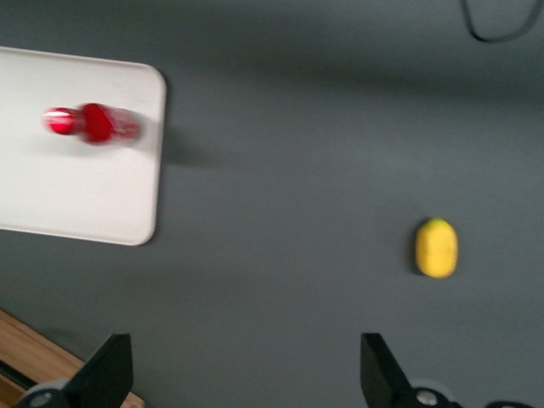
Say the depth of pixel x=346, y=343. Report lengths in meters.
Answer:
Its depth is about 0.621 meters.
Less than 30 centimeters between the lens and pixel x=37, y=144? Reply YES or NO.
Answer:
NO
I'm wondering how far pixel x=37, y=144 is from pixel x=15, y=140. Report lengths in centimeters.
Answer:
I get 3.4 centimeters.
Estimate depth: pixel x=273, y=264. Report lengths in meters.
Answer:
The depth is 0.602 meters.
